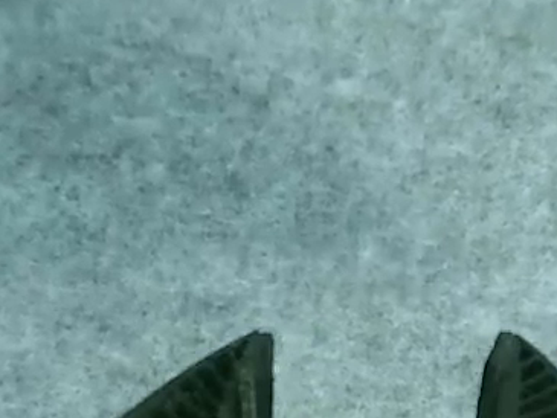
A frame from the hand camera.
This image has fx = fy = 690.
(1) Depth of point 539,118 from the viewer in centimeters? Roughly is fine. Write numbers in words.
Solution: fourteen centimetres
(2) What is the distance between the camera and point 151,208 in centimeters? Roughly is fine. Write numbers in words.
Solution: fourteen centimetres
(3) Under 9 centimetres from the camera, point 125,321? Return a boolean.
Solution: false
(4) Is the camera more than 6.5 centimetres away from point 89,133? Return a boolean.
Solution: true
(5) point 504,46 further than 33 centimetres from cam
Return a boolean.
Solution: false
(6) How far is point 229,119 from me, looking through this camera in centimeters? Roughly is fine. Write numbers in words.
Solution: fourteen centimetres
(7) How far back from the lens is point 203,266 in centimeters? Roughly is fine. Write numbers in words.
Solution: fifteen centimetres
